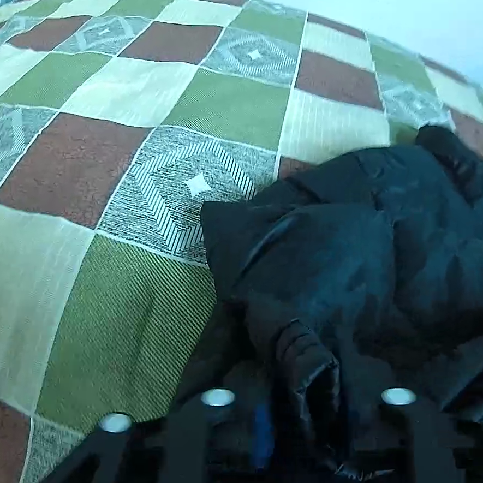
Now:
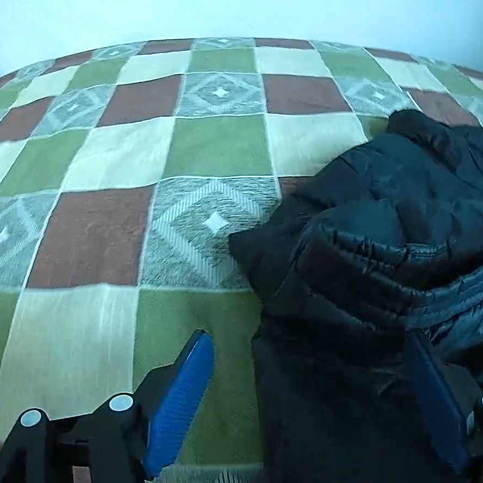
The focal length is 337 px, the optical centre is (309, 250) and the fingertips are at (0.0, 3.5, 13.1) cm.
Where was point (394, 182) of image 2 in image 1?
[403, 196]
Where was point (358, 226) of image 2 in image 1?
[345, 234]
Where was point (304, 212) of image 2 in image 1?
[292, 200]
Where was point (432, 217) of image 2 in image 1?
[432, 248]
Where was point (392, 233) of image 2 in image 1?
[380, 252]
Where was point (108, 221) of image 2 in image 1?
[92, 153]
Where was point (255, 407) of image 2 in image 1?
[171, 397]
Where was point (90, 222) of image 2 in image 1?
[75, 150]
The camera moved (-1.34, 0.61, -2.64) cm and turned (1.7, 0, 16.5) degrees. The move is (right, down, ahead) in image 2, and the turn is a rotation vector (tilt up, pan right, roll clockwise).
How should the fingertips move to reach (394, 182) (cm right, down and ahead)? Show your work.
Same point in image 1: (403, 196)
Lens distortion: small
Corrected for the turn = (403, 196) rotated by (-1.7, 0, -16.5) degrees = (385, 182)
Shift in x = 385 − 394 = -9 px, too small to triangulate
Depth ≈ 25.2 cm
Right of the camera ≈ 6.6 cm
Down from the camera ≈ -5.3 cm
Offset = (right, down, depth) − fingertips = (6.6, -5.3, 25.2) − (0.0, 3.5, 13.1) = (6.6, -8.8, 12.1) cm
Between the fingers? no
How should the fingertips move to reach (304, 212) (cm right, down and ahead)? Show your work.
Same point in image 1: (292, 200)
Lens distortion: small
Corrected for the turn = (292, 200) rotated by (-1.7, 0, -16.5) degrees = (280, 217)
Shift in x = 280 − 304 = -24 px
Pixels from centre = 280 − 309 = -29 px
Depth = (focal length × move right − pixels from centre × move ahead) / shift = (337 × (-1.34) − (-29) × (-2.64)) / (-24) = (-451.58 − 76.56) / (-24) = -528.14 / (-24) = 22.0 cm
Right of the camera = (x − centre x) × depth / focal length = (304 − 309) × 22.0 / 337 = -0.3 cm
Down from the camera = (y − centre y) × depth / focal length = (212 − 250) × 22.0 / 337 = -2.5 cm
Offset = (right, down, depth) − fingertips = (-0.3, -2.5, 22.0) − (0.0, 3.5, 13.1) = (-0.3, -6.0, 8.9) cm
Between the fingers? no
